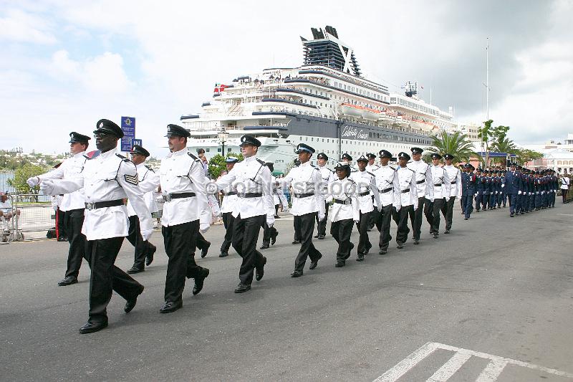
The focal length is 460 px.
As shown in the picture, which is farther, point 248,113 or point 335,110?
point 335,110

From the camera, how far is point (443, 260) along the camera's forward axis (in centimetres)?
870

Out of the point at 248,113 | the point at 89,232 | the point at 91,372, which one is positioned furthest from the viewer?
the point at 248,113

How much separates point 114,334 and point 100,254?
86cm

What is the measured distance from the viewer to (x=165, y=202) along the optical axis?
18.8 ft

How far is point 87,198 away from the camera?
515cm

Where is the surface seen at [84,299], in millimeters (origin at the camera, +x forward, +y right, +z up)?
(5910, -2583, -1395)

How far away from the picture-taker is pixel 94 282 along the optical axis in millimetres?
4844

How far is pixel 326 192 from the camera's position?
8117mm

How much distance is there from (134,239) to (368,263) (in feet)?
13.9

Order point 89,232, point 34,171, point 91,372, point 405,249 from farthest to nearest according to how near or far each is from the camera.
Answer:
point 34,171
point 405,249
point 89,232
point 91,372

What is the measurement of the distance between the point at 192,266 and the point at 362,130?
5202 cm

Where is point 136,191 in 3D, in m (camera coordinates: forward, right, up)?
(5.27, -1.71, 0.00)

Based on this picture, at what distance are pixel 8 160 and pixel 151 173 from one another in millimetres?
55897

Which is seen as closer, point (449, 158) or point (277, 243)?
point (277, 243)

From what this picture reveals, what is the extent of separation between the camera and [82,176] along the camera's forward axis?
18.6ft

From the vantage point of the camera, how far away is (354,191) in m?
8.48

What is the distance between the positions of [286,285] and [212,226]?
9523 mm

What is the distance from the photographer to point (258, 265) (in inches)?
264

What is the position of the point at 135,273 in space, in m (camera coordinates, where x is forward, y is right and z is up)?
(7.68, -2.51, -1.37)

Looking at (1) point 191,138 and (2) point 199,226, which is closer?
(2) point 199,226

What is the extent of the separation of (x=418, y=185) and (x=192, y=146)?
114 ft

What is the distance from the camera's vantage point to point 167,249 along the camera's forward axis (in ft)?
18.4
